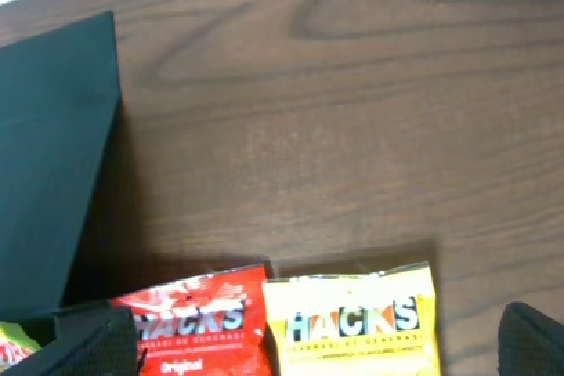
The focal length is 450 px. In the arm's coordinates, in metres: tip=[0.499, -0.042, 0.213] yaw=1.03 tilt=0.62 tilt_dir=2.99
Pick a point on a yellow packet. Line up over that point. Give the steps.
Yellow packet: at (350, 321)
Spot straight below the gripper: (394, 270)
Gap right in the picture ≈ -0.029 m
Gap up in the picture ≈ -0.034 m
Picture right, in the arm's axes = (cos(yaw), sin(yaw)) = (cos(1.03), sin(1.03)) = (0.515, 0.857)
Picture up, in the arm's axes = (-sin(yaw), cos(yaw)) = (-0.857, 0.515)
Move = gap right × picture right + gap up × picture up = -0.029 × (0.515, 0.857) + (-0.034) × (-0.857, 0.515) = (0.014, -0.042) m
Target = tip + move = (0.499, -0.042) + (0.014, -0.042) = (0.513, -0.084) m
Length of the move = √(0.014² + (-0.042)²) = 0.044 m
Lined up to begin with (within 0.02 m)? 0.044 ≥ 0.02, so no
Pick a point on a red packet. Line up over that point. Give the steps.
Red packet: at (199, 314)
Spot straight below the gripper: (394, 270)
Gap right in the picture ≈ -0.139 m
Gap up in the picture ≈ -0.036 m
Picture right, in the arm's axes = (cos(yaw), sin(yaw)) = (cos(1.03), sin(1.03)) = (0.515, 0.857)
Picture up, in the arm's axes = (-sin(yaw), cos(yaw)) = (-0.857, 0.515)
Move = gap right × picture right + gap up × picture up = -0.139 × (0.515, 0.857) + (-0.036) × (-0.857, 0.515) = (-0.041, -0.138) m
Target = tip + move = (0.499, -0.042) + (-0.041, -0.138) = (0.458, -0.180) m
Length of the move = √((-0.041)² + (-0.138)²) = 0.144 m
Lined up to begin with (within 0.02 m)? 0.144 ≥ 0.02, so no
